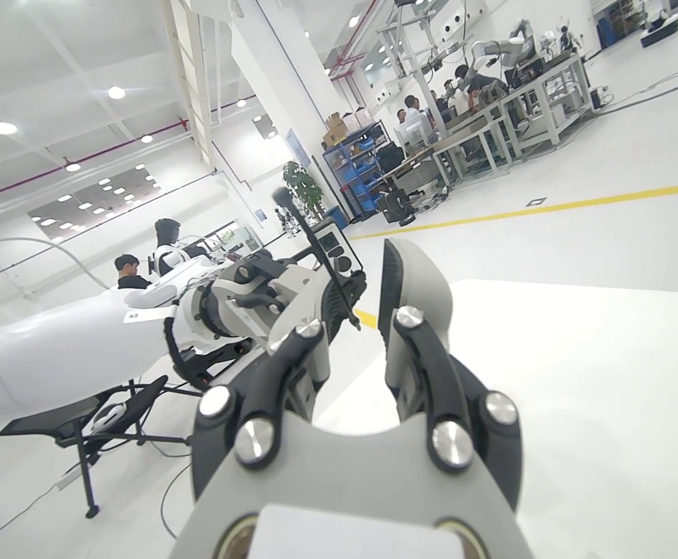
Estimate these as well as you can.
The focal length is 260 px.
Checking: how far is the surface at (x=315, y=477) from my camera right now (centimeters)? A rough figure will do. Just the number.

6

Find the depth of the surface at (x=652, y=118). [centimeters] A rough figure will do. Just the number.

206

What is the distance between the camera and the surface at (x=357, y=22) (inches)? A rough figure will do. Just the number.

209

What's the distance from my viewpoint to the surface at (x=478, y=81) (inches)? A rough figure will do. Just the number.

119

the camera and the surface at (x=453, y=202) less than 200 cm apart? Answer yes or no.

no

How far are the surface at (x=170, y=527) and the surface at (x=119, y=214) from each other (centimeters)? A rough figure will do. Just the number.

583

